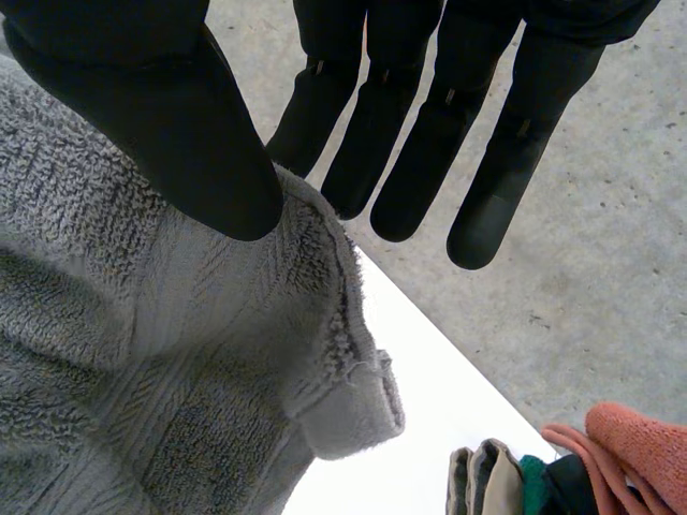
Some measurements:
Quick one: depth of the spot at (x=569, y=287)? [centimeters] From the viewpoint of this photo, the spot at (x=569, y=287) is 56.2 centimeters away.
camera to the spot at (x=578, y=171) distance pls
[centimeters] The spot at (x=578, y=171) is at a depth of 53.8 centimeters.
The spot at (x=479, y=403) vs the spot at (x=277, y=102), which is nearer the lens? Out of the spot at (x=479, y=403) and the spot at (x=277, y=102), closest to the camera is the spot at (x=479, y=403).
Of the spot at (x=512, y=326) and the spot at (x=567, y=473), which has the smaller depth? Measured from the camera, the closer of the spot at (x=512, y=326) and the spot at (x=567, y=473) is the spot at (x=567, y=473).
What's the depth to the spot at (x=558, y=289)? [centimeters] The camera is separated from the spot at (x=558, y=289) by 56.7 centimeters.
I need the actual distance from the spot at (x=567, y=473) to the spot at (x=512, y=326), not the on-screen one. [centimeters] From the spot at (x=567, y=473) to the spot at (x=512, y=326) it is 34.7 centimeters.
